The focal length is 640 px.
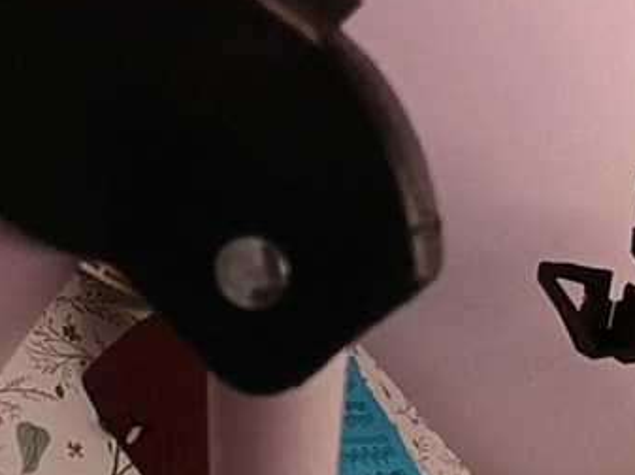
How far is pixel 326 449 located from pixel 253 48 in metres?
0.037

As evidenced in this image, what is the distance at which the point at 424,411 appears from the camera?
75.0 centimetres

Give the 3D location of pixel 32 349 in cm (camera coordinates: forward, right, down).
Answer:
(34.0, -16.3, 6.3)

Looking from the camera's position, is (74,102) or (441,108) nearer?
(74,102)

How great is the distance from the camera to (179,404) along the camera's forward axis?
12.79 inches

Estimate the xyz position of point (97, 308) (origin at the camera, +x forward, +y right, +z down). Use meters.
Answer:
(0.409, -0.147, 0.046)

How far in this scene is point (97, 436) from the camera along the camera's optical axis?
329mm

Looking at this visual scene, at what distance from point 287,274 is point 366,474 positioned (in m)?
0.505

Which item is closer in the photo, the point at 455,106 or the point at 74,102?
the point at 74,102

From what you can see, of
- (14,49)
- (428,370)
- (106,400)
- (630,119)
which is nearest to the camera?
(14,49)

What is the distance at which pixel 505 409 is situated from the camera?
2.360 feet

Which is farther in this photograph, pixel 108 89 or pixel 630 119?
pixel 630 119

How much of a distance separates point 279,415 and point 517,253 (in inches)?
26.95

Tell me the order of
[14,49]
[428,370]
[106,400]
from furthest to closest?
[428,370]
[106,400]
[14,49]

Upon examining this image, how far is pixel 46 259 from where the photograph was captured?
5.6cm

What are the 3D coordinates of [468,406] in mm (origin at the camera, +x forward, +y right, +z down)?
(734, 182, 197)

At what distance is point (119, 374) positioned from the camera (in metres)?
0.341

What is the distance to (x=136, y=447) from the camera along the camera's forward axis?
13.11 inches

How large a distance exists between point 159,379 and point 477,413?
0.505 meters

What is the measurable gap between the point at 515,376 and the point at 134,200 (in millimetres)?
728

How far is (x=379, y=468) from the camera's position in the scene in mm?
533

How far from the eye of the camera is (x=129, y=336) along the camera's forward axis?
344 mm

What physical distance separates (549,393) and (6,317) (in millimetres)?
729
